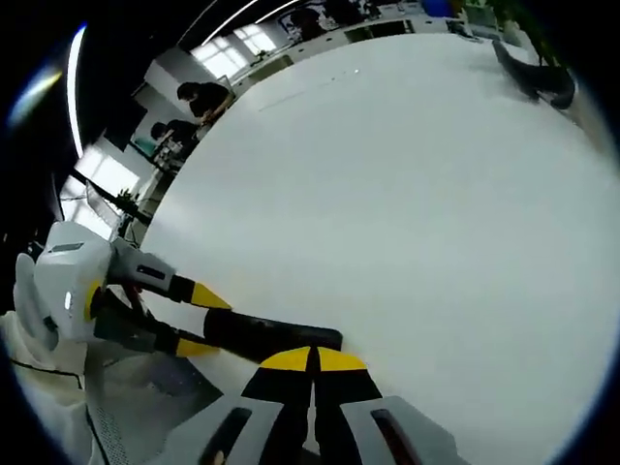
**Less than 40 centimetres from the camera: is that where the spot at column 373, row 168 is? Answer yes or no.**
Yes.

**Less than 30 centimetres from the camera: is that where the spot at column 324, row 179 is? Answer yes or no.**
Yes.

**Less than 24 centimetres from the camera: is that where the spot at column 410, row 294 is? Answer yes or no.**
Yes.

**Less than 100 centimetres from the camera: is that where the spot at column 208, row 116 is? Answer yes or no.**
No.

